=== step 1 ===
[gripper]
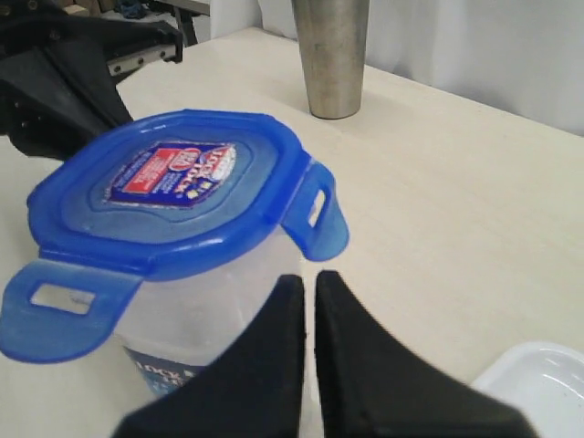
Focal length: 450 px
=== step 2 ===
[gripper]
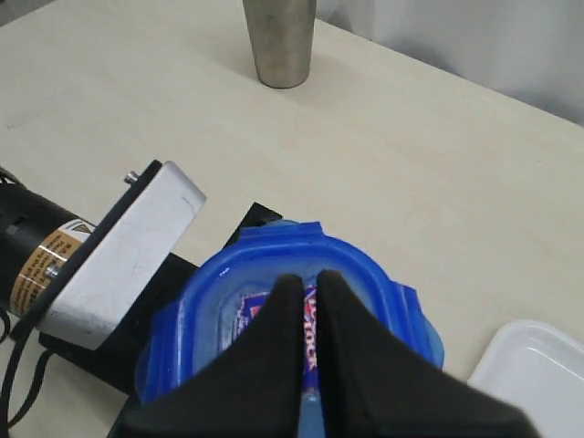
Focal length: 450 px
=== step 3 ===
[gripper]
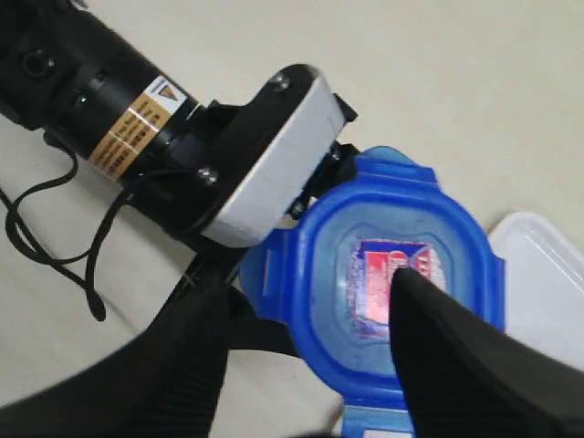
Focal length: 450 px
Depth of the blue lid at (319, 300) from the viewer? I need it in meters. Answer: 0.167
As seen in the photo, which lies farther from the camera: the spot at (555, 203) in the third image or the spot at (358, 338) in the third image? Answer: spot at (555, 203) in the third image
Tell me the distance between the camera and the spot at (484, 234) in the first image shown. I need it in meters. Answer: 0.366
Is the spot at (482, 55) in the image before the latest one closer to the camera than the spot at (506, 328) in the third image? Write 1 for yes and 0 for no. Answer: 0
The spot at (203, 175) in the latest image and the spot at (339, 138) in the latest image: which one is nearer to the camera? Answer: spot at (203, 175) in the latest image
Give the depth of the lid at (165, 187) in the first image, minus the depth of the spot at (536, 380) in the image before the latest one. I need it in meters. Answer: -0.175
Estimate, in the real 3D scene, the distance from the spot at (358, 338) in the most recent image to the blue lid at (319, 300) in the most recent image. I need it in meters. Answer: 0.020
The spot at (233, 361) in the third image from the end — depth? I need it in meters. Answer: 0.073
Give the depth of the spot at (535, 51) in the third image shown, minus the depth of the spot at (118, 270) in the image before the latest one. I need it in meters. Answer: 0.264
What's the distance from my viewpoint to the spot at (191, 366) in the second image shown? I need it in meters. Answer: 0.153
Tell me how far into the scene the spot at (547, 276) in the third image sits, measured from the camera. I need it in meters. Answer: 0.385
